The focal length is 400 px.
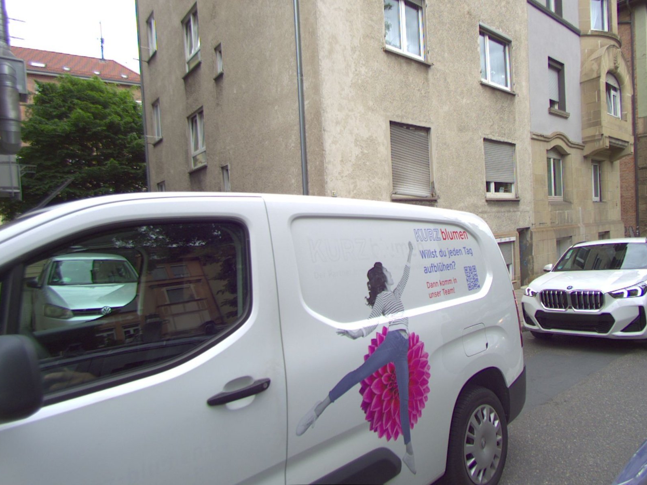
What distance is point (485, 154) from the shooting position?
11121 mm

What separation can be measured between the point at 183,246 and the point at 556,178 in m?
17.8

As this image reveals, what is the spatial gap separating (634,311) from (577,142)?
1199 cm

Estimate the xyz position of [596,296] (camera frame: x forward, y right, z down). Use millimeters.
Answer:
(5500, 3829, 735)

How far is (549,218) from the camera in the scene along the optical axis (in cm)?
1352

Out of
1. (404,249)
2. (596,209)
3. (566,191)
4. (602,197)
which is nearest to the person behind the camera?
(404,249)

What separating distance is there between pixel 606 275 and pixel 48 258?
677cm

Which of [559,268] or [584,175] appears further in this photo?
[584,175]

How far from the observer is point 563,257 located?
7.30 meters

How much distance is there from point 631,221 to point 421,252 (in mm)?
25970

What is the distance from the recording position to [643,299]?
17.3ft

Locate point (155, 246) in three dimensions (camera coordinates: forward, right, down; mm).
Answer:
(1418, -581, 13)

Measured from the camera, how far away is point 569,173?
14837mm

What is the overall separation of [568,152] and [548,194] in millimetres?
2694

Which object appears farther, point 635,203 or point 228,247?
point 635,203

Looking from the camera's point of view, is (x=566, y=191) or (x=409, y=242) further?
(x=566, y=191)

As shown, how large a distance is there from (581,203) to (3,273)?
57.7ft

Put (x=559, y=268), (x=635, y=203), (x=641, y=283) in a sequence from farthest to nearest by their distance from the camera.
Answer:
(x=635, y=203) > (x=559, y=268) > (x=641, y=283)

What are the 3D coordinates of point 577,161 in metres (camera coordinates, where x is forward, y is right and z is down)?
(15.02, 9.77, -3.02)

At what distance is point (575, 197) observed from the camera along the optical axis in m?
14.9

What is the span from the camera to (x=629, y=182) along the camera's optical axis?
22.0 meters

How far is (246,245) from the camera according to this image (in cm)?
171

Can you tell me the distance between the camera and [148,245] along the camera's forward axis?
4.66 feet
